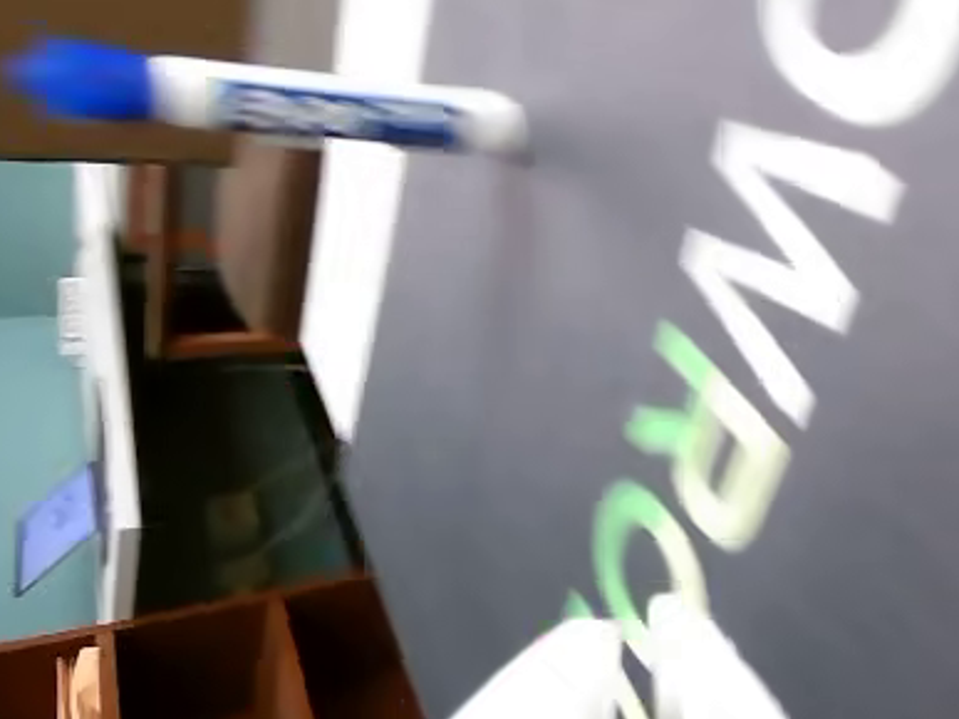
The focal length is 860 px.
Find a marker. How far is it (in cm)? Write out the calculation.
Location: (268, 100)
Opposite edges: (262, 136), (270, 67)
Size in the image = sqrt((270 - 262)**2 + (136 - 67)**2) = 69 px
Actual size ~ 1.7 cm
Depth = focal length * actual size / size in the image = 860 * 1.7 / 69 = 21.2 cm
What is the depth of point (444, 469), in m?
0.284
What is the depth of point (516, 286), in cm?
24.6
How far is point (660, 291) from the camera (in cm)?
19.1
